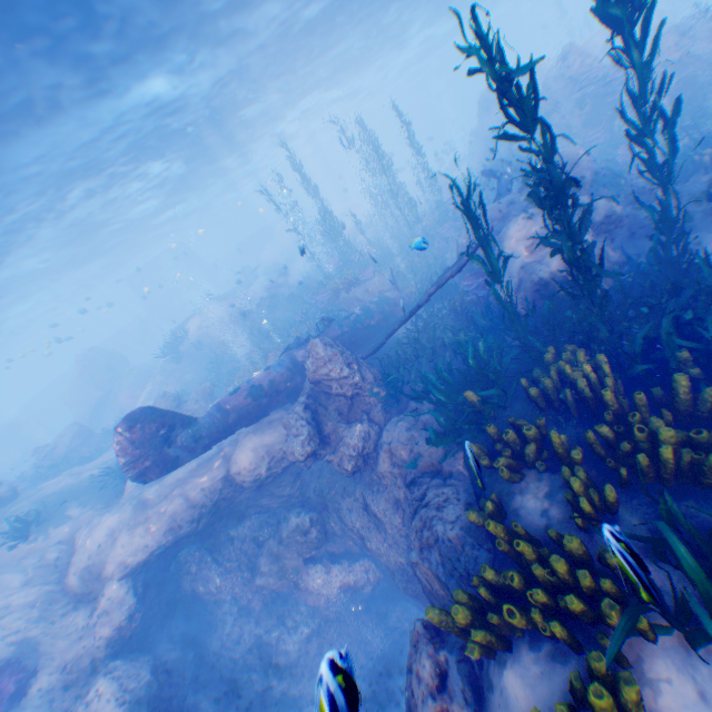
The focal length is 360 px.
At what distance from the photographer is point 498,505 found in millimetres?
4938

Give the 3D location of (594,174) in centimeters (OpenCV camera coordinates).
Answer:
(933, -711, 1392)

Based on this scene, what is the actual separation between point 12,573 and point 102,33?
1723 cm

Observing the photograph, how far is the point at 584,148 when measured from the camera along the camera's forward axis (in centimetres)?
1609

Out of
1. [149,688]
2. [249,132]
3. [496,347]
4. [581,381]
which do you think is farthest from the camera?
[249,132]

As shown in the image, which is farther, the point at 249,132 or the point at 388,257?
the point at 249,132

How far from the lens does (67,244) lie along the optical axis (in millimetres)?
27234

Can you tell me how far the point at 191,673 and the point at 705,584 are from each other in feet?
43.6

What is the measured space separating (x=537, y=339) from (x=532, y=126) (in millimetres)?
3946

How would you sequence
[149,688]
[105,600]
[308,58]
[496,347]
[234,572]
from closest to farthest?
[496,347] → [149,688] → [105,600] → [234,572] → [308,58]

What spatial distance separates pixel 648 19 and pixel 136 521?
15735mm

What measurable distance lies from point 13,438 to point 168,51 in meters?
36.8

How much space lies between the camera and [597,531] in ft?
12.8

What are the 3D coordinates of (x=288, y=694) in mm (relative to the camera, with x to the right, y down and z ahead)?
(-2058, 10356, 10883)

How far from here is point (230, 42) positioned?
16.0 metres

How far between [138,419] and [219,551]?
5546mm

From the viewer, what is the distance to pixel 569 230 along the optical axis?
5.06 meters

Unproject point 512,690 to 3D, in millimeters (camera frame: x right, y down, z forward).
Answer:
(1557, 3331, 3547)

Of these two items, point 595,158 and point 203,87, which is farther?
point 203,87

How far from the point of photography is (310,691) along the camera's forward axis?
37.0 feet

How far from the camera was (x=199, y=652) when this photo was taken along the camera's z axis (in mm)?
11164

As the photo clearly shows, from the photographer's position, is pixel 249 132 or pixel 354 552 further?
pixel 249 132

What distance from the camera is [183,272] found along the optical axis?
49156 millimetres
